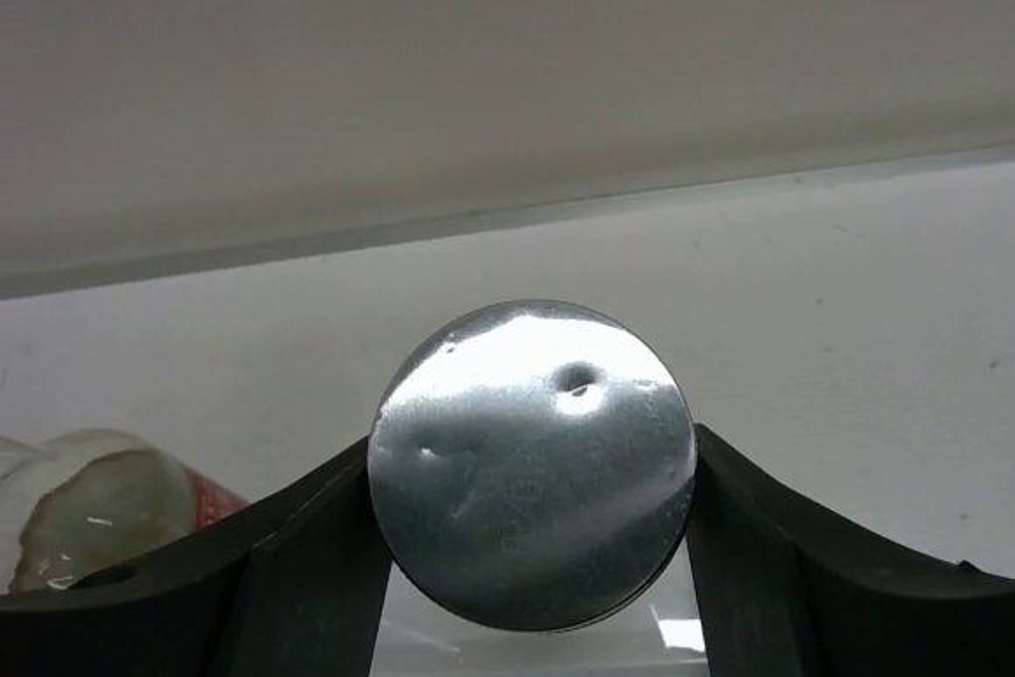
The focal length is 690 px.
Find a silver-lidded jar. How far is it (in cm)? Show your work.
Pixel: (528, 400)
Edge pixels: (367, 465), (695, 465)
Apparent size = 695 - 367 = 328 px
Physical size ≈ 5.4 cm
Depth = focal length · physical size / apparent size = 690 · 5.4 / 328 = 11.4 cm
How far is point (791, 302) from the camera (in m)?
0.411
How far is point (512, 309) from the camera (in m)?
0.121
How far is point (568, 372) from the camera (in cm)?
11.5
